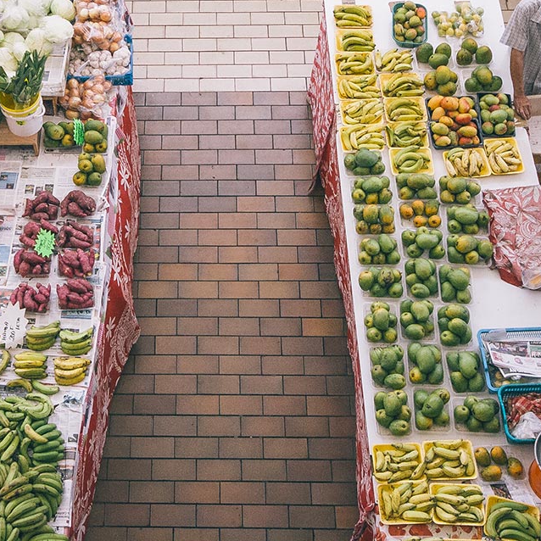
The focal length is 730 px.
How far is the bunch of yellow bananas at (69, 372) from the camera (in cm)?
508.2
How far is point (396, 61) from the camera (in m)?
6.492
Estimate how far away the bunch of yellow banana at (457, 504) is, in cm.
463.3
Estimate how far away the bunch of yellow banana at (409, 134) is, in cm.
609.0
